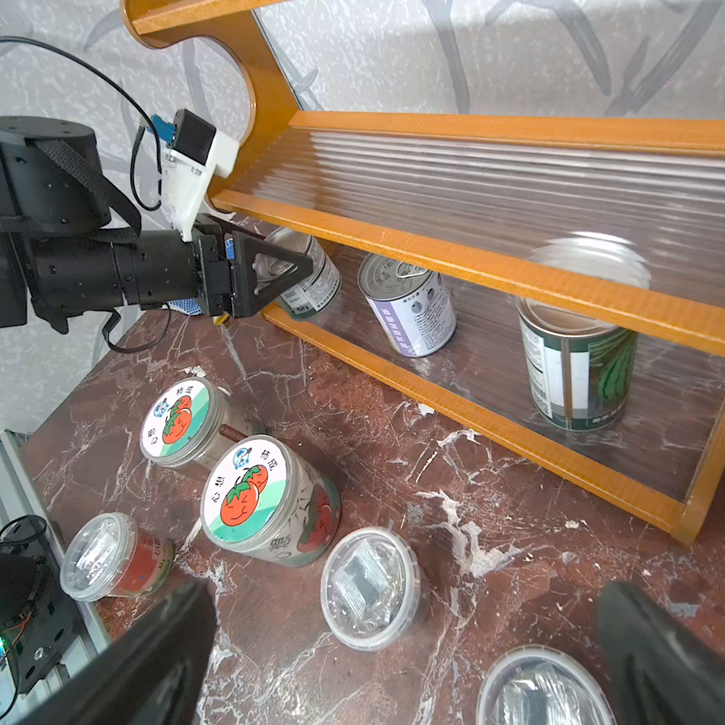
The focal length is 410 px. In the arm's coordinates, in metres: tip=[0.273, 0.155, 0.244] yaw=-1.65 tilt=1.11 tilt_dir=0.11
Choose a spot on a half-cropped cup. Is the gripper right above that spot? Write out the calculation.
Half-cropped cup: at (539, 690)
Spot straight below the gripper: (525, 648)
Gap right in the picture ~ 0.011 m
Gap up in the picture ~ -0.020 m
Picture right, in the arm's axes = (cos(yaw), sin(yaw)) = (cos(-1.65), sin(-1.65)) = (-0.079, -0.997)
Picture up, in the arm's axes = (-sin(yaw), cos(yaw)) = (0.997, -0.079)
Move = gap right * picture right + gap up * picture up = 0.011 * (-0.079, -0.997) + (-0.020) * (0.997, -0.079) = (-0.021, -0.009) m
Goal = tip + move = (0.273, 0.155) + (-0.021, -0.009) = (0.252, 0.146) m
Length of the move = sqrt((-0.021)**2 + (-0.009)**2) = 0.023 m
Lined up (within 0.02 m)? 0.023 >= 0.02, so no
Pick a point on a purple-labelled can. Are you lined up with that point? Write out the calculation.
Purple-labelled can: at (411, 310)
Spot straight below the gripper: (525, 648)
Gap right in the picture ~ -0.054 m
Gap up in the picture ~ 0.232 m
Picture right, in the arm's axes = (cos(yaw), sin(yaw)) = (cos(-1.65), sin(-1.65)) = (-0.079, -0.997)
Picture up, in the arm's axes = (-sin(yaw), cos(yaw)) = (0.997, -0.079)
Move = gap right * picture right + gap up * picture up = -0.054 * (-0.079, -0.997) + 0.232 * (0.997, -0.079) = (0.236, 0.036) m
Goal = tip + move = (0.273, 0.155) + (0.236, 0.036) = (0.509, 0.191) m
Length of the move = sqrt(0.236**2 + 0.036**2) = 0.239 m
Lined up (within 0.02 m)? 0.239 >= 0.02, so no
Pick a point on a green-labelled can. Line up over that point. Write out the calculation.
Green-labelled can: at (577, 370)
Spot straight below the gripper: (525, 648)
Gap right in the picture ~ 0.064 m
Gap up in the picture ~ 0.131 m
Picture right, in the arm's axes = (cos(yaw), sin(yaw)) = (cos(-1.65), sin(-1.65)) = (-0.079, -0.997)
Picture up, in the arm's axes = (-sin(yaw), cos(yaw)) = (0.997, -0.079)
Move = gap right * picture right + gap up * picture up = 0.064 * (-0.079, -0.997) + 0.131 * (0.997, -0.079) = (0.126, -0.074) m
Goal = tip + move = (0.273, 0.155) + (0.126, -0.074) = (0.399, 0.081) m
Length of the move = sqrt(0.126**2 + (-0.074)**2) = 0.146 m
Already lined up (within 0.02 m)? 0.146 >= 0.02, so no
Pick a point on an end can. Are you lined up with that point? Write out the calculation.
End can: at (318, 289)
Spot straight below the gripper: (525, 648)
Gap right in the picture ~ -0.155 m
Gap up in the picture ~ 0.289 m
Picture right, in the arm's axes = (cos(yaw), sin(yaw)) = (cos(-1.65), sin(-1.65)) = (-0.079, -0.997)
Picture up, in the arm's axes = (-sin(yaw), cos(yaw)) = (0.997, -0.079)
Move = gap right * picture right + gap up * picture up = -0.155 * (-0.079, -0.997) + 0.289 * (0.997, -0.079) = (0.300, 0.132) m
Goal = tip + move = (0.273, 0.155) + (0.300, 0.132) = (0.573, 0.287) m
Length of the move = sqrt(0.300**2 + 0.132**2) = 0.328 m
Lined up (within 0.02 m)? 0.328 >= 0.02, so no
